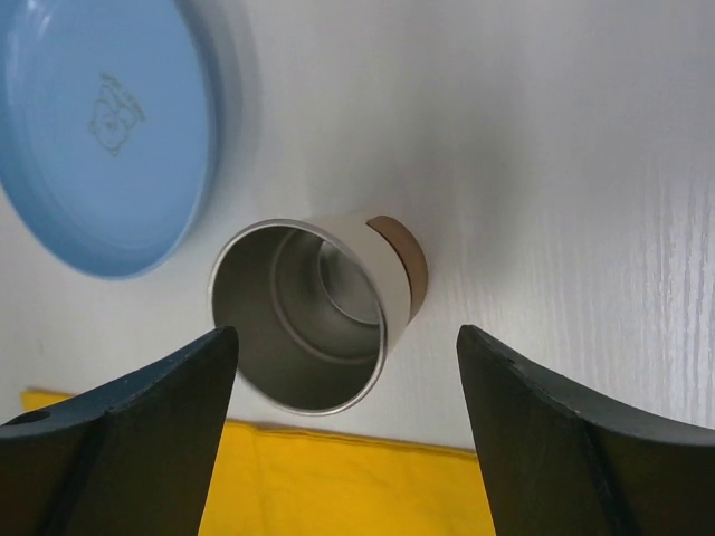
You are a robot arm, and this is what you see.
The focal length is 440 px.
Q1. Which way is the plate at (107, 111) from the fingertips, left or right, and how far? Measure in cm. No need to be exact. Say it as you would aloud.
A1. fifteen centimetres left

Q2. Range to the cup at (321, 295)? Measure in cm. No need to be exact. Say it as you would aloud.
A2. twenty-four centimetres

Q3. Test item: indicate whether the cup at (321, 295) is located left or right of the gripper.
A3. left

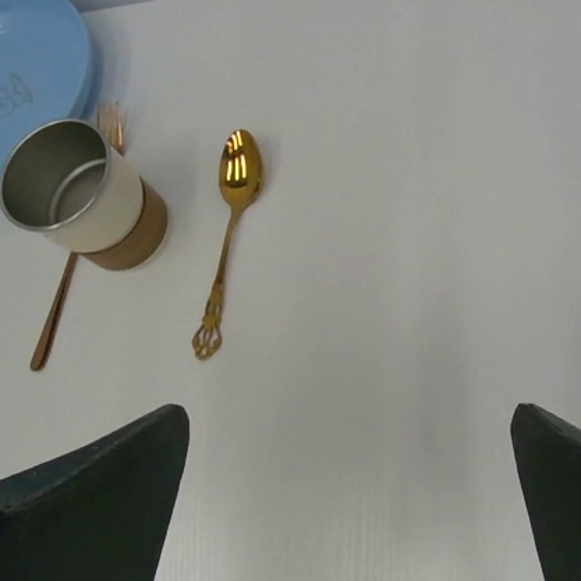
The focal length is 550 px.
Q4. Which way is the gold spoon at (240, 160) from the fingertips, left or right, and how far? Measure in cm. No need to be exact. Say it as you would aloud.
A4. eight centimetres left

Q5. Range to the cup at (70, 188)? Measure in cm. No need to be exact. Say it as you would aloud.
A5. thirty-seven centimetres

Q6. Test item: indicate whether the cup at (70, 188) is located left or right of the gripper.
A6. left

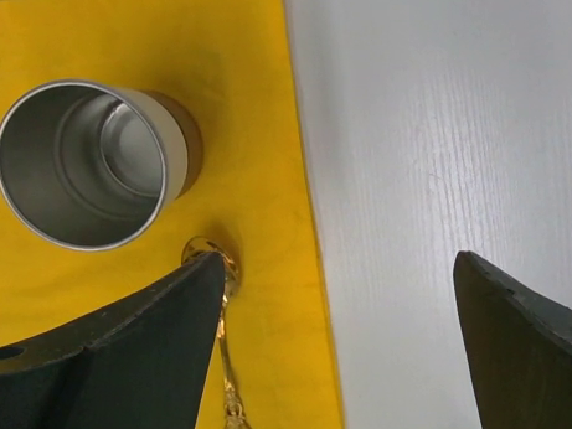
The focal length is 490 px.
Q7. Which way is the cup at (94, 156) from the fingertips, left or right, and how far? Measure in cm. No need to be exact. Say it as you would aloud.
A7. fourteen centimetres left

Q8. Range to the cup at (94, 156)? Measure in cm. No need to be exact. Say it as you would aloud.
A8. twenty-eight centimetres

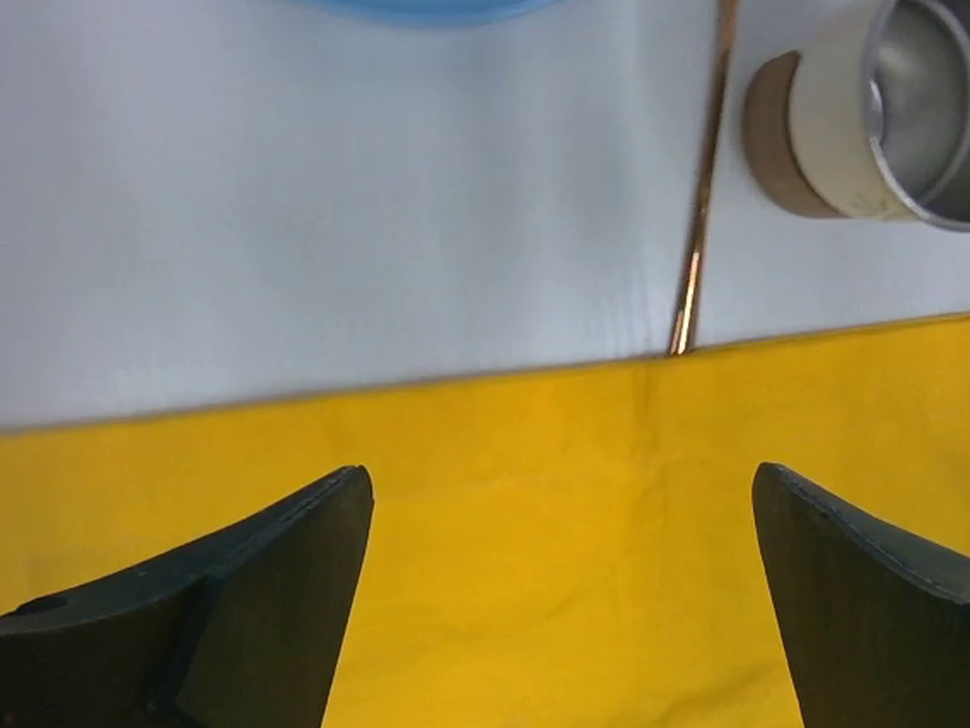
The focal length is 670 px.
Q9. Which way is the blue plate at (446, 11) from the fingertips, left or right, and how far? Measure in cm. No need to be exact. Say it as you would aloud.
A9. four centimetres left

Q10. Range to the blue plate at (446, 11)? Measure in cm. No need to be exact. Say it as you would aloud.
A10. twenty centimetres

